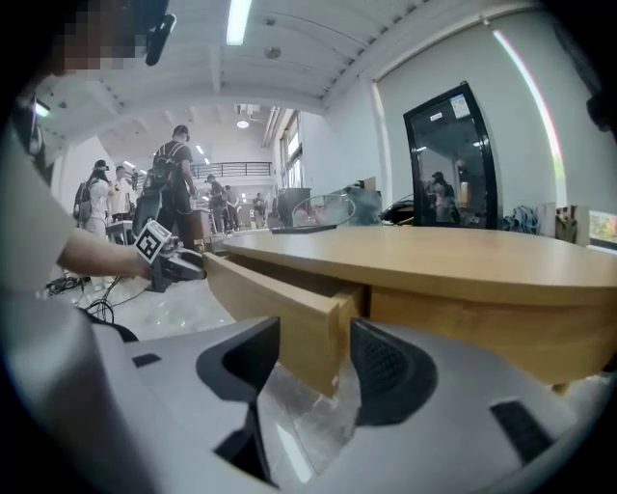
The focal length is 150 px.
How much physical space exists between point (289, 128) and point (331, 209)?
5.84m

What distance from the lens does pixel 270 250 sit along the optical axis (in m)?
0.20

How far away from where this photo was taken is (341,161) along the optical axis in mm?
2234

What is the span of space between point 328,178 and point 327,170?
0.19 meters

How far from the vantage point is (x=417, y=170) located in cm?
57.3

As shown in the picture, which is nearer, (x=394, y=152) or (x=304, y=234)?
(x=304, y=234)

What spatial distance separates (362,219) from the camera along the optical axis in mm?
1523

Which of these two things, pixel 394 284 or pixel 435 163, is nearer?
pixel 394 284

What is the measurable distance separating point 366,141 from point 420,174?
5.110 feet

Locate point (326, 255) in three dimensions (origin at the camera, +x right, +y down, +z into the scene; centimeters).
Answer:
(1.3, 1.1, 15.6)

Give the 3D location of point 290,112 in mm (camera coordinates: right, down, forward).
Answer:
(-918, -5169, 4447)

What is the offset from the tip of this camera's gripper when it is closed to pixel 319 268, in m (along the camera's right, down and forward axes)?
(0.012, -0.030, 0.035)

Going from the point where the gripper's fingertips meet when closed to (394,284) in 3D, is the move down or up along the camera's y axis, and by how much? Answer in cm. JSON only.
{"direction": "up", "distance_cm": 2.4}

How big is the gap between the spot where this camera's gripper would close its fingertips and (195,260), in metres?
0.40

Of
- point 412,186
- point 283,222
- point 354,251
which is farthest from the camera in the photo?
point 283,222

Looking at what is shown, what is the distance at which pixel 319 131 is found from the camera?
2.68 m

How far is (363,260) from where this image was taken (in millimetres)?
127

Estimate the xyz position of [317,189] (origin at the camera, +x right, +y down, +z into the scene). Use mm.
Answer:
(78, -1247, 3138)

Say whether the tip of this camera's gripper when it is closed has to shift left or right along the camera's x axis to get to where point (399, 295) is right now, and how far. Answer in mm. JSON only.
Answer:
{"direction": "right", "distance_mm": 77}

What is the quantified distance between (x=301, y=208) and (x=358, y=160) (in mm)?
1134

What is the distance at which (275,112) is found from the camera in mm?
4545

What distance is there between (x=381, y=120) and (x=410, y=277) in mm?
2389

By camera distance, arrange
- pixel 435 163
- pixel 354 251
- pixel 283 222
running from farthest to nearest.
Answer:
pixel 283 222, pixel 435 163, pixel 354 251

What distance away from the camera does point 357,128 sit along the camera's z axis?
176.5 cm

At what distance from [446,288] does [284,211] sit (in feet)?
8.90

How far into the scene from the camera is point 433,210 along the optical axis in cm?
54.5

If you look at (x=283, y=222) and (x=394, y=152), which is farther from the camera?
(x=283, y=222)
